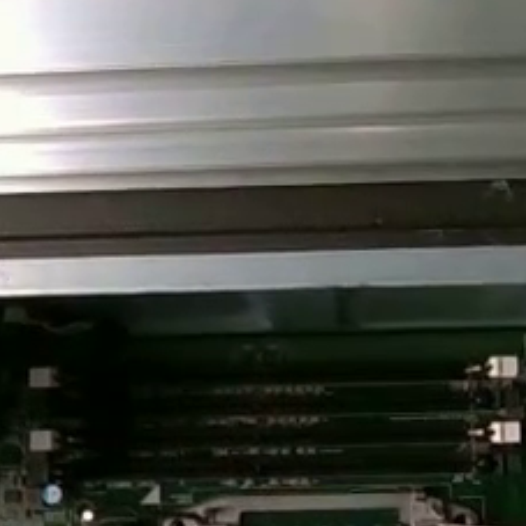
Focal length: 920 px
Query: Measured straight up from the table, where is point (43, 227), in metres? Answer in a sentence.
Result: Its height is 0.174 m.
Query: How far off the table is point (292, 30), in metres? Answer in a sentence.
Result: Its height is 0.000 m.
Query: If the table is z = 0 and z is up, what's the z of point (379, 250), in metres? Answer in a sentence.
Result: Its height is 0.175 m.
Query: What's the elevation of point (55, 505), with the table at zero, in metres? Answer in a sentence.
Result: Its height is 0.026 m.
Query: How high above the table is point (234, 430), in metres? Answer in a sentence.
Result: It's 0.026 m up.
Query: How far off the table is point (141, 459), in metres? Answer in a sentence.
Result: Its height is 0.025 m.
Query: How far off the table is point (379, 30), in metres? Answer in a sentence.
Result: It's 0.000 m up.
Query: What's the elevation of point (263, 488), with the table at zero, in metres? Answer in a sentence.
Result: It's 0.026 m up.
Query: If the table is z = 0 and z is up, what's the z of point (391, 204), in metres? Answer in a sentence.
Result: It's 0.174 m up.
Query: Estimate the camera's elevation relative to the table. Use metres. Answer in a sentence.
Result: The camera is at 0.333 m.
